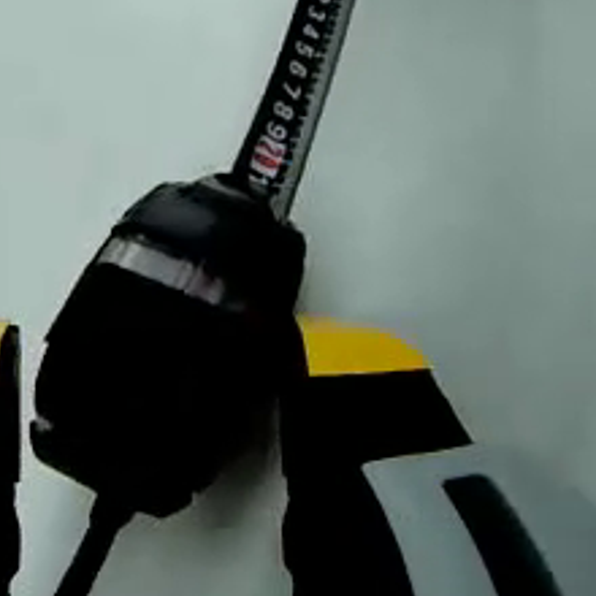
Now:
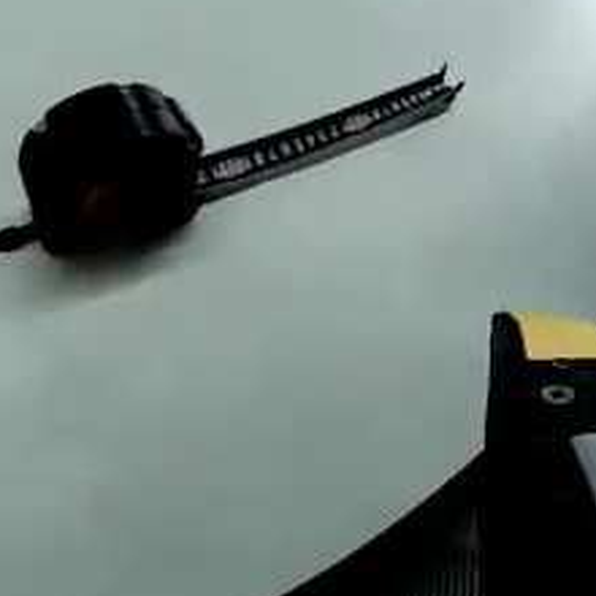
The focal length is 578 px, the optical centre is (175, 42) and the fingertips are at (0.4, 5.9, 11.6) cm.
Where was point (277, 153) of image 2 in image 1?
[295, 83]
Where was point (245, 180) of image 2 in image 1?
[295, 151]
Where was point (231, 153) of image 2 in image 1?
[252, 139]
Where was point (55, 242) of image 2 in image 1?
[173, 499]
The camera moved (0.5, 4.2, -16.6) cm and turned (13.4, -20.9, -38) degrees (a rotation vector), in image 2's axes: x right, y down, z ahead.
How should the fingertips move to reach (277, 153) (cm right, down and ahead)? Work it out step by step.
In image 1: (295, 83)
Lens distortion: small
Corrected for the turn = (295, 83) rotated by (-13.4, 20.9, 38) degrees = (429, 390)
Shift in y = 390 - 153 = 237 px
Pixels from centre = 390 - 42 = 348 px
Depth = (focal length · move down - pixels from centre · move ahead) / shift = (578 · 4.2 - 348 · (-16.6)) / 237 = (2427.6 - (-5776.8)) / 237 = 8204.4 / 237 = 34.6 cm
Right of the camera ≈ 6.3 cm
Down from the camera ≈ 6.8 cm
Offset = (right, down, depth) - fingertips = (6.3, 6.8, 34.6) - (0.4, 5.9, 11.6) = (5.9, 0.9, 23.0) cm
Between the fingers? no
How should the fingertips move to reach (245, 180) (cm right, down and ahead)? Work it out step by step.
In image 1: (295, 151)
Lens distortion: small
Corrected for the turn = (295, 151) rotated by (-13.4, 20.9, 38) degrees = (379, 459)
Shift in y = 459 - 180 = 279 px
Pixels from centre = 459 - 42 = 417 px
Depth = (focal length · move down - pixels from centre · move ahead) / shift = (578 · 4.2 - 417 · (-16.6)) / 279 = (2427.6 - (-6922.2)) / 279 = 9349.8 / 279 = 33.5 cm
Right of the camera ≈ 4.2 cm
Down from the camera ≈ 8.2 cm
Offset = (right, down, depth) - fingertips = (4.2, 8.2, 33.5) - (0.4, 5.9, 11.6) = (3.8, 2.3, 21.9) cm
Between the fingers? no
